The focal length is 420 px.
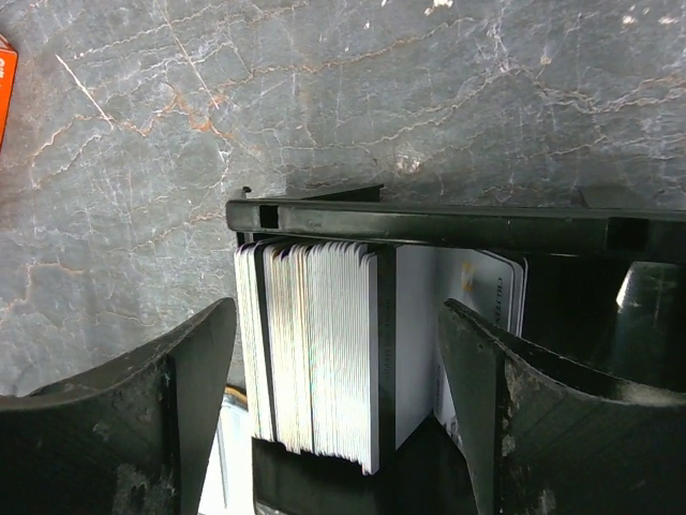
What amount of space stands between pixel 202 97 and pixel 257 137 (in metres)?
0.043

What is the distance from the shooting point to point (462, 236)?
0.323 ft

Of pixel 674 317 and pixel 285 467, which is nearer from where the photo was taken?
pixel 674 317

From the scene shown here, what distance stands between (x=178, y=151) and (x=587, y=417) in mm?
240

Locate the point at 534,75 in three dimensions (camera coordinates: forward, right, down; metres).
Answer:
(0.153, 0.071, -0.068)

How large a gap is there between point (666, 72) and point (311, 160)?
13.9 cm

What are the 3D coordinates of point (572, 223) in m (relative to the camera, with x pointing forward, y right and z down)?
(0.087, 0.048, -0.007)

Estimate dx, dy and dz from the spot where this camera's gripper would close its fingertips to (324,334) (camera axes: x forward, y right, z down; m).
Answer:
(0.003, -0.004, 0.010)

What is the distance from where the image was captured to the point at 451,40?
0.164 meters

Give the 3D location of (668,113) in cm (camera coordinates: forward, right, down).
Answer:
(13.8, 10.9, -4.8)

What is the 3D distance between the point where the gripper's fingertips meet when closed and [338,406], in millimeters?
38

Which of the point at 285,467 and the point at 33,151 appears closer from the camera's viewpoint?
the point at 285,467

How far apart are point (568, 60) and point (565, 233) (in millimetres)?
94

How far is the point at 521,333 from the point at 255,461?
0.121 meters

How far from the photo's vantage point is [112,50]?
251 millimetres

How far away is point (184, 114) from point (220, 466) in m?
0.228

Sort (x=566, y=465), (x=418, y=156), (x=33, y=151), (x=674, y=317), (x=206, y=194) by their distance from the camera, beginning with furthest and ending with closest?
(x=33, y=151)
(x=206, y=194)
(x=418, y=156)
(x=674, y=317)
(x=566, y=465)

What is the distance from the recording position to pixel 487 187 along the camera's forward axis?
17.0 centimetres

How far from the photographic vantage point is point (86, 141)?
28.0 centimetres

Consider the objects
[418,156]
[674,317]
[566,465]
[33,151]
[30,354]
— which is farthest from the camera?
[30,354]

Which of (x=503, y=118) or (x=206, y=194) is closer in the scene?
(x=503, y=118)

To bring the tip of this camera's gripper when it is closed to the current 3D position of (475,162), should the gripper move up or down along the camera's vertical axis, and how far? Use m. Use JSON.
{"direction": "up", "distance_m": 0.057}

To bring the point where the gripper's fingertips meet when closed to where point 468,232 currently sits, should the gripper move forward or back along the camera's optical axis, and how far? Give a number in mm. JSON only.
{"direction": "back", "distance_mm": 52}

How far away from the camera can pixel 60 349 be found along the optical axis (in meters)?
0.356

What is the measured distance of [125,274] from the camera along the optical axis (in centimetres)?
29.1

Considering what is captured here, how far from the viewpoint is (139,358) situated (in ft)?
0.304

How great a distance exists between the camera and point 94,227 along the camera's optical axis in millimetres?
296
